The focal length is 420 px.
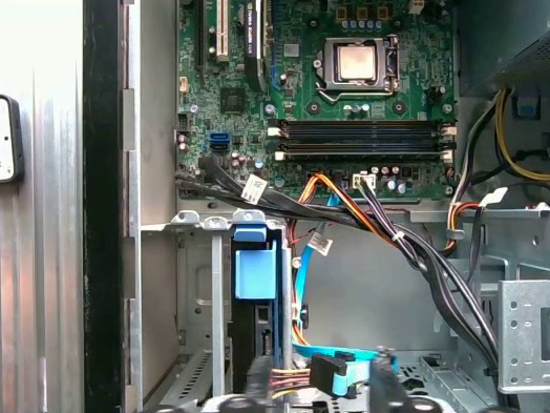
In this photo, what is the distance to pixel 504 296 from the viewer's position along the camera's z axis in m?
0.21

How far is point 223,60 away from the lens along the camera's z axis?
36.1cm

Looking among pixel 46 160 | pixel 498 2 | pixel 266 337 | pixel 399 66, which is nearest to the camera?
pixel 266 337

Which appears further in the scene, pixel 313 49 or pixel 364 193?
pixel 313 49

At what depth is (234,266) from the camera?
0.23 m

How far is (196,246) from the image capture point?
380mm

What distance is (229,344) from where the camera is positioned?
0.23 meters

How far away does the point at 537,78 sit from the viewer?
315 mm

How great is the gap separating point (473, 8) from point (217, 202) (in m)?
0.27

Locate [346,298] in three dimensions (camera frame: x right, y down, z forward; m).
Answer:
(0.066, 0.085, 0.379)

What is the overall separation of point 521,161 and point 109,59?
0.35 meters

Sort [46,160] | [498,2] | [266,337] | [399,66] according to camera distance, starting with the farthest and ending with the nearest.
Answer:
[46,160], [399,66], [498,2], [266,337]

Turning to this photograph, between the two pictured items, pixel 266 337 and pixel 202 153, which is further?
pixel 202 153

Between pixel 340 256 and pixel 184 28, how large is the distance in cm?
24.7

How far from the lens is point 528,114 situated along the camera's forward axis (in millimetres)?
367

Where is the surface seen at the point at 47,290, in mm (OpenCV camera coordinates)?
(-208, 77, 388)

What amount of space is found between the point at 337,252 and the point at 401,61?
18.0cm

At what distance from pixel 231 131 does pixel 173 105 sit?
5.6 centimetres

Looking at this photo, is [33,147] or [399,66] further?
[33,147]

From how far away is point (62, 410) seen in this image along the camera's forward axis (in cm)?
38.6

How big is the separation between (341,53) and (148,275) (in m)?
0.24

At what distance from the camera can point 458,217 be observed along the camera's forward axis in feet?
1.11

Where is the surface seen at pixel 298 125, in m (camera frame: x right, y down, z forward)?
(0.020, -0.069, 0.357)
